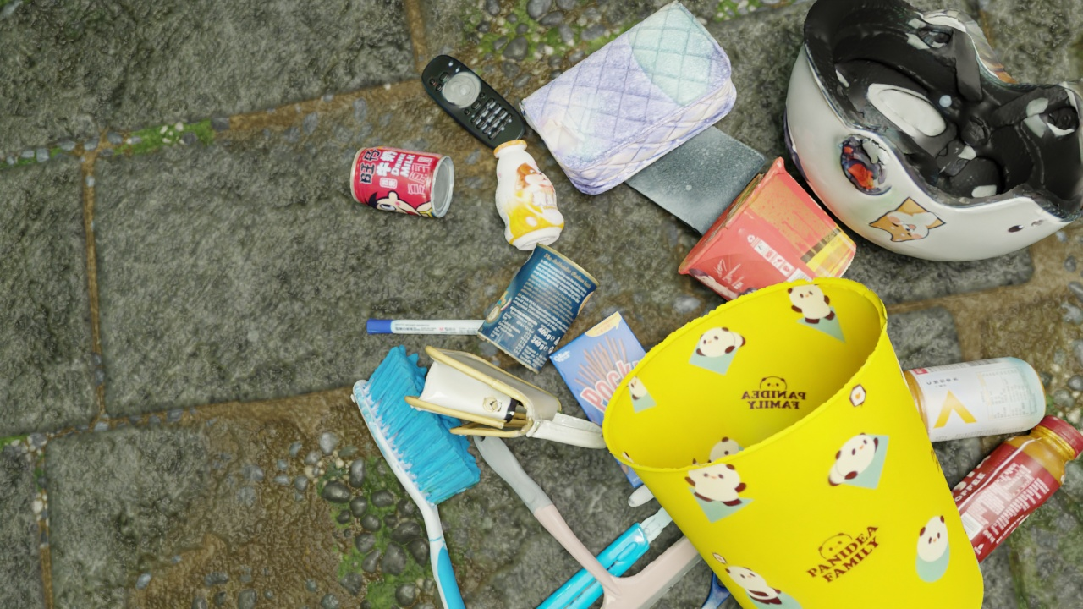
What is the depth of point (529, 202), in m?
0.767
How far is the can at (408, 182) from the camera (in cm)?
81.9
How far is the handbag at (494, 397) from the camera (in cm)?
72.4
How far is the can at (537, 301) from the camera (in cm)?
77.4
